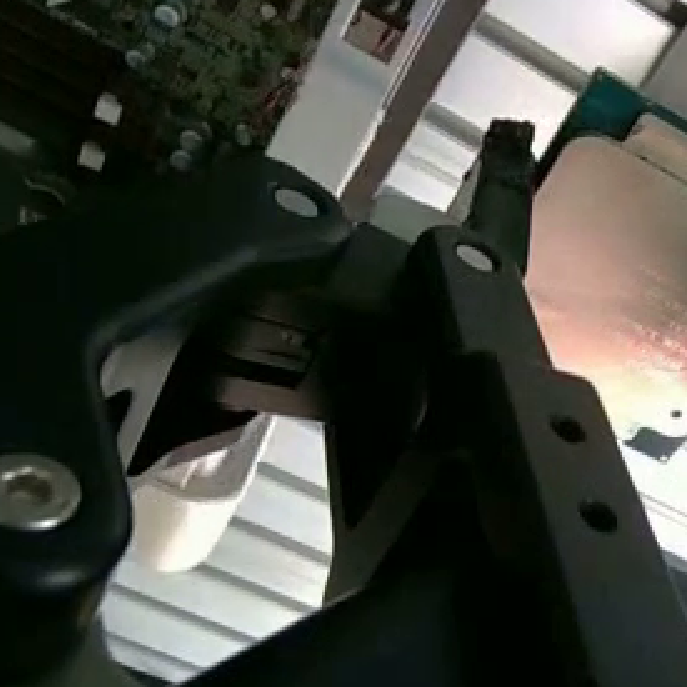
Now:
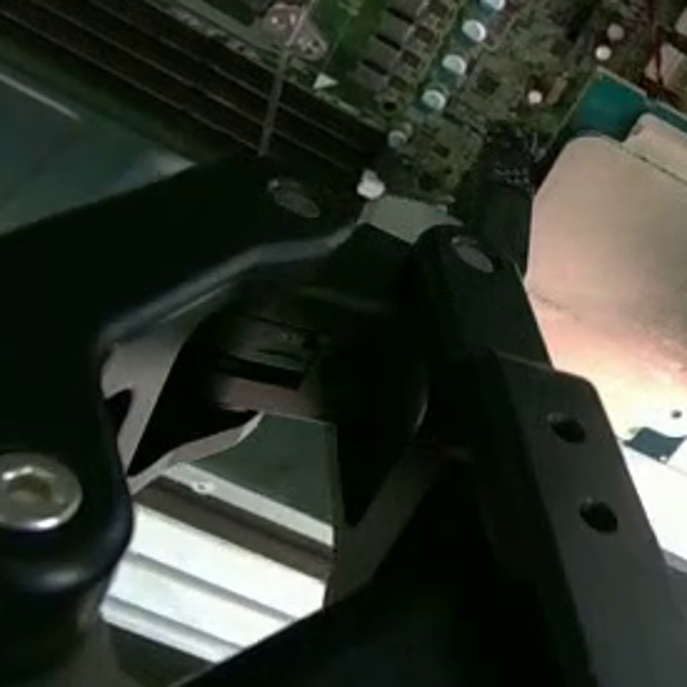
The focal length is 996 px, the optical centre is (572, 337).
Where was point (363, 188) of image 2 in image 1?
[100, 113]
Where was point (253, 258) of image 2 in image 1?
on the gripper
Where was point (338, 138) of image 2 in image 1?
[77, 60]
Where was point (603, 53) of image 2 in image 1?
out of view
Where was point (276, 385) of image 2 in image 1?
on the gripper
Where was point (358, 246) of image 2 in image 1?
on the gripper
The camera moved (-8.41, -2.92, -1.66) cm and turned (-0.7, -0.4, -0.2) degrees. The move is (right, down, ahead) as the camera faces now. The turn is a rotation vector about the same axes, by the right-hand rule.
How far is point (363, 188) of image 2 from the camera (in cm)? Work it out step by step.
Match in image 1: (100, 113)
Lens distortion: small
With the camera's turn undone = (100, 113) rotated by (0.7, 0.4, 0.2) degrees = (108, 99)
Parallax in x = 108 - 363 = -255 px
Pixels from centre = 108 - 572 = -464 px
Depth = (focal length · move right - pixels from centre · move ahead) / parallax = (996 · (-8.41) - (-464) · (-1.66)) / (-255) = (-8376.36 - 770.24) / (-255) = -9146.6 / (-255) = 35.9 cm
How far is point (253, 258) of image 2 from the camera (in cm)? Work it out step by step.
Match in image 1: it moves with the camera, so can't triangulate
Depth by eye ≈ 9.4 cm
